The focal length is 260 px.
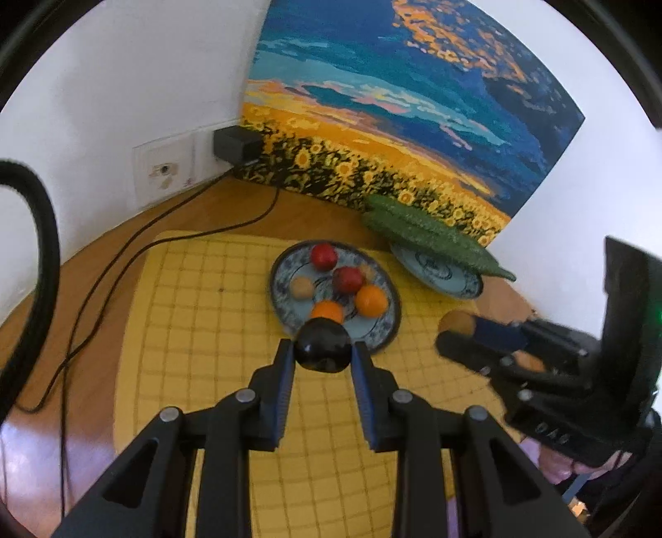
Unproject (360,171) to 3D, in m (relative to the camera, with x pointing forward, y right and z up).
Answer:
(0.348, 0.062, 0.164)

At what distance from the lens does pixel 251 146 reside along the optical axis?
0.914 ft

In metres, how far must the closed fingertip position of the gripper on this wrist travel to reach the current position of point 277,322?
0.115

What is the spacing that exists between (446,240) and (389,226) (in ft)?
0.329

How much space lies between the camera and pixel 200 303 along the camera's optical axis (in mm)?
225

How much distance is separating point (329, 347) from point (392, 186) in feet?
1.073

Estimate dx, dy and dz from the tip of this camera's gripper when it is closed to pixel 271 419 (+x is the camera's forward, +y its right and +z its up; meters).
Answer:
(-0.060, -0.015, -0.009)

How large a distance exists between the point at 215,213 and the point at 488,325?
325 millimetres

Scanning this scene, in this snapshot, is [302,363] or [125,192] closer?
[302,363]

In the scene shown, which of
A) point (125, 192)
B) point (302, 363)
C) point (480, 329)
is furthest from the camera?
point (125, 192)

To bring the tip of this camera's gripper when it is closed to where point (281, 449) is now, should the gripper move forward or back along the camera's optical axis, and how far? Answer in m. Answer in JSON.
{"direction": "forward", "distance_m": 0.037}

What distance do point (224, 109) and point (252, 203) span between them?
14.7 cm

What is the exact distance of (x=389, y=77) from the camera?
0.747 ft

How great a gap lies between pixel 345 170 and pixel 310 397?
1.005 ft

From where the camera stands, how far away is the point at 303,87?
251 millimetres

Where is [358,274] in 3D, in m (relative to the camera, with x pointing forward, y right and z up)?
(0.263, 0.041, 0.008)

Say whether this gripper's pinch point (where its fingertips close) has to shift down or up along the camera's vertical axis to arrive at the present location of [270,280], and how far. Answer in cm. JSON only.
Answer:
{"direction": "up", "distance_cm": 3.6}

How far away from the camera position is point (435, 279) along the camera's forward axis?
0.333 metres

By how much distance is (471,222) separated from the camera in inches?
15.43

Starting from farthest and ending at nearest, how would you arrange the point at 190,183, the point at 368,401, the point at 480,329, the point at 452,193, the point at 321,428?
the point at 452,193 → the point at 190,183 → the point at 321,428 → the point at 480,329 → the point at 368,401

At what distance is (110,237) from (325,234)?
0.292 metres

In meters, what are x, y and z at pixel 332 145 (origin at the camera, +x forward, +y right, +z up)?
(0.319, 0.019, 0.191)

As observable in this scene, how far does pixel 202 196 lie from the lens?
1.046 feet

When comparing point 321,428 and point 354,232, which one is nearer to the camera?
point 321,428

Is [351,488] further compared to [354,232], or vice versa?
[354,232]

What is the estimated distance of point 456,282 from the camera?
344 mm

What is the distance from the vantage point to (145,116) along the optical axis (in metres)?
0.184
